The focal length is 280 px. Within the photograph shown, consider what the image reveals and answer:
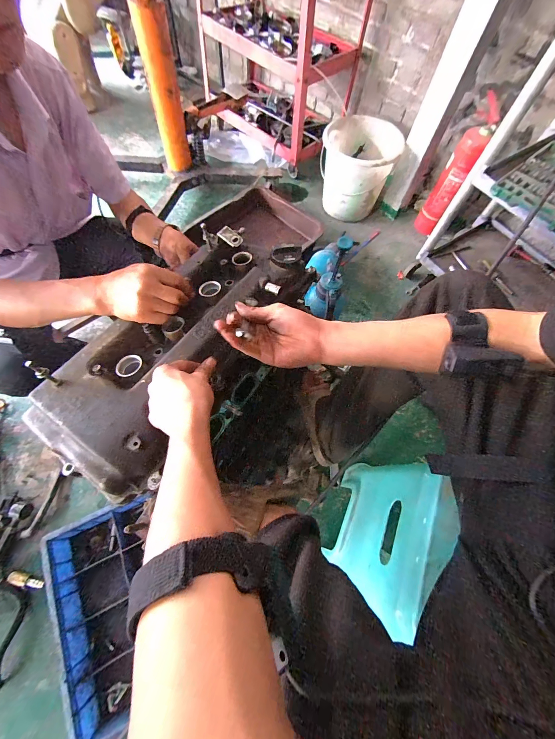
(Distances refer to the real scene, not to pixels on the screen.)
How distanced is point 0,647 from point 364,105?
8.189ft

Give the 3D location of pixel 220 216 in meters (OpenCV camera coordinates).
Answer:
(-0.261, -0.696, 1.295)

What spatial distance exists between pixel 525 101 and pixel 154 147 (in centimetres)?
169.3

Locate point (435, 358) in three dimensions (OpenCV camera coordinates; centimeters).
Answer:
(18.2, -1.2, 32.8)

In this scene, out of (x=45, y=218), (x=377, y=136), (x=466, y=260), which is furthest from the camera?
(x=377, y=136)

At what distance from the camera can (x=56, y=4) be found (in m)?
1.360

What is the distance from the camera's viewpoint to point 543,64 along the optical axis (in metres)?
0.697

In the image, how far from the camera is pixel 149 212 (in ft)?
2.178

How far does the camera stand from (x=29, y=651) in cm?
69.4

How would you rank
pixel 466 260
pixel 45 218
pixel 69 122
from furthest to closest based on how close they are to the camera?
pixel 466 260, pixel 45 218, pixel 69 122

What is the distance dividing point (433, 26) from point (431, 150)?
42.8 centimetres

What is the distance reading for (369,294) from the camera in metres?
1.259

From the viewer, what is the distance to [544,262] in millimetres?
1254

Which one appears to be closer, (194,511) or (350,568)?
(194,511)

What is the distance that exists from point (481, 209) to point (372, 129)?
63.8 cm

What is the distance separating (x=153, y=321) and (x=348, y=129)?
4.848 ft

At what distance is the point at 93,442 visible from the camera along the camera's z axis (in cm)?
33.9

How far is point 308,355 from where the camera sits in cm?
35.2

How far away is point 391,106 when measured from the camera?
141.5 centimetres

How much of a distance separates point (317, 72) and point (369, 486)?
5.363 ft

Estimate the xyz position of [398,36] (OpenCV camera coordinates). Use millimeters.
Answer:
(532, -1465, 1251)

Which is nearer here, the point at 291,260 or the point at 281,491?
the point at 291,260

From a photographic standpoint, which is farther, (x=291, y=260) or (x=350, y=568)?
(x=350, y=568)
